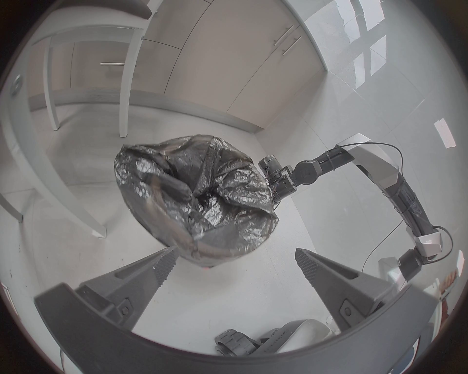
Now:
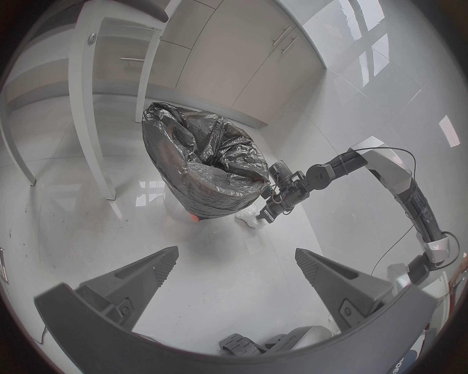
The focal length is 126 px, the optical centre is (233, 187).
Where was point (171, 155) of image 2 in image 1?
[161, 227]
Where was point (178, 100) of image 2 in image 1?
[167, 106]
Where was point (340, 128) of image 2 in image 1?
[340, 136]
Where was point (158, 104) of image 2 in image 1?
[135, 143]
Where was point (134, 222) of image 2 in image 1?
[130, 260]
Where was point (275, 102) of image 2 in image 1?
[272, 106]
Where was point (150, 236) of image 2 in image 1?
hidden
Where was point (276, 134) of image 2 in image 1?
[272, 139]
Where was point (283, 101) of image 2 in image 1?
[280, 105]
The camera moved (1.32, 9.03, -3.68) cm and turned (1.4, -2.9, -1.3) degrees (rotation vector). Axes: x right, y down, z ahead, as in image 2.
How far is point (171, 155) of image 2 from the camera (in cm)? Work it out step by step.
In image 1: (161, 227)
Lens distortion: too large to triangulate
Depth by eye: about 16.4 cm
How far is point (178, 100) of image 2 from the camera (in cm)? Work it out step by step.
In image 1: (167, 106)
Lens distortion: too large to triangulate
Depth by eye: about 62.8 cm
